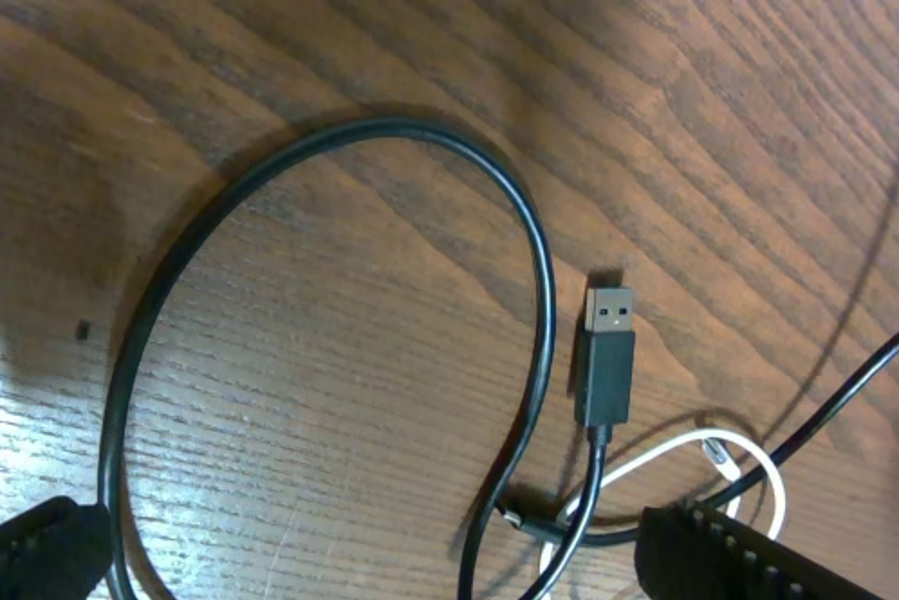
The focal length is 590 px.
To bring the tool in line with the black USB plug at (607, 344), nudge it right.
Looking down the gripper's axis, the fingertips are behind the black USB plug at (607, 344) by 7.5cm.
